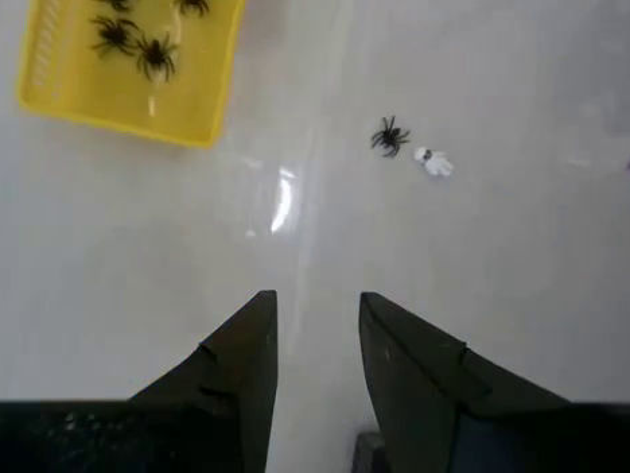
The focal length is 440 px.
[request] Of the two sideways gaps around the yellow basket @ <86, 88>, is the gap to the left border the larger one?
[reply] no
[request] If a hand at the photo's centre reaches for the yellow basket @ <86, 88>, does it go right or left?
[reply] left
